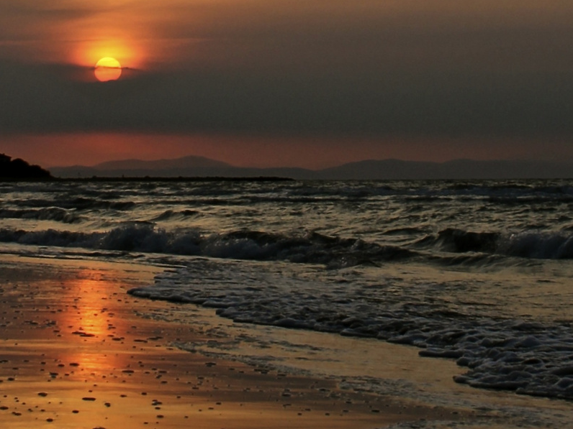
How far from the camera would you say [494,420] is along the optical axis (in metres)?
6.95

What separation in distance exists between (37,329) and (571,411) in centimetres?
519

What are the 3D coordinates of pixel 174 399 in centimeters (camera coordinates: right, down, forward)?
(-75, 125, 719)

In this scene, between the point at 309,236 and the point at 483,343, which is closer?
the point at 483,343

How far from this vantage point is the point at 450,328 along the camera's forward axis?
10.7m

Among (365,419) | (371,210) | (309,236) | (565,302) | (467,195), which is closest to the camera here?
(365,419)

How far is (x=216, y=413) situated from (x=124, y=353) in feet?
8.06

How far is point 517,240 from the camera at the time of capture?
75.7 ft

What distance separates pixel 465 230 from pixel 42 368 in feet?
63.2

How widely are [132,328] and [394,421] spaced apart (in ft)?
14.9

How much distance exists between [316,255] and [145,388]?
13670 mm

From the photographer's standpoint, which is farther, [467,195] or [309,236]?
[467,195]

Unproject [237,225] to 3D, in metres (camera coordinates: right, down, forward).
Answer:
(-1.39, 0.31, 30.72)

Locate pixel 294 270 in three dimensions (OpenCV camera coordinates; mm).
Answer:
(125, 959, 18378)

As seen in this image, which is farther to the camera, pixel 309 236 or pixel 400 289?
pixel 309 236

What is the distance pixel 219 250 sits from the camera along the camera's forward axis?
2312 centimetres

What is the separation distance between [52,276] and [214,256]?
659cm

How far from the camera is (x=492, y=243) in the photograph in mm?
23245

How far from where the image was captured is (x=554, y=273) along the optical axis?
17743 millimetres

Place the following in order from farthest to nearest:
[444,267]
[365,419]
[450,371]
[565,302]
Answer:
[444,267] → [565,302] → [450,371] → [365,419]

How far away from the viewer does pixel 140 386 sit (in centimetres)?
761

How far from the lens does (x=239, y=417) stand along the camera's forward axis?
6748 millimetres

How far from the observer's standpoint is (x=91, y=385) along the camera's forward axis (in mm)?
7563
